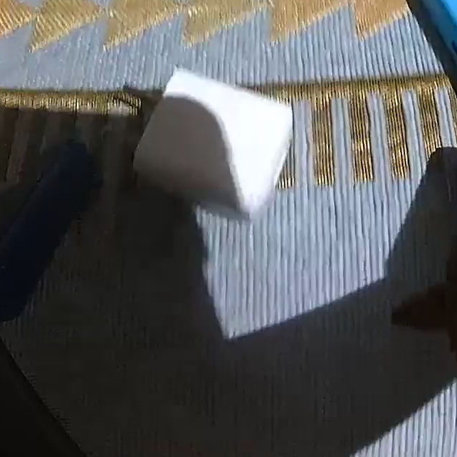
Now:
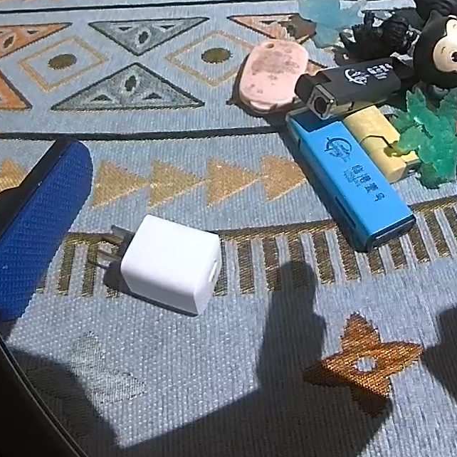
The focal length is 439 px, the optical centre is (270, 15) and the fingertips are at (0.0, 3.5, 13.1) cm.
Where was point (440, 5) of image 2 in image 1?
out of view
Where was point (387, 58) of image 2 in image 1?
out of view
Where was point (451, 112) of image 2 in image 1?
out of view
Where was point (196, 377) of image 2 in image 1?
[246, 317]
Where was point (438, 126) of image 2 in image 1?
out of view
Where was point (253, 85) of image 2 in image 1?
out of view
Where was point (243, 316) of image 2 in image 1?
[317, 222]
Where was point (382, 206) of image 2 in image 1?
out of view
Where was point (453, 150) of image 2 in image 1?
out of view
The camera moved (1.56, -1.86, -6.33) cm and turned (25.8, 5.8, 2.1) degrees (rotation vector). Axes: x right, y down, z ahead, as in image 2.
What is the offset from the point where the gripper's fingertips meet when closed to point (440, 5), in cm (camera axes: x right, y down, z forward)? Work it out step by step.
Same point in image 1: out of view, so can't triangulate
Depth ≈ 29.0 cm
Right of the camera ≈ 11.9 cm
Down from the camera ≈ -0.7 cm
From the fingertips = (right, down, depth) - fingertips = (11.9, -0.7, 29.0) - (0.0, 3.5, 13.1) = (11.9, -4.2, 15.9) cm
If I closed now, would that point be between the fingertips? no
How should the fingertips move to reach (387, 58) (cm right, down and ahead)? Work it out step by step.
Same point in image 1: out of view, so can't triangulate
Depth ≈ 25.1 cm
Right of the camera ≈ 6.9 cm
Down from the camera ≈ 2.5 cm
From the fingertips = (right, down, depth) - fingertips = (6.9, 2.5, 25.1) - (0.0, 3.5, 13.1) = (6.9, -1.0, 12.0) cm
If I closed now, would that point be between the fingertips? no
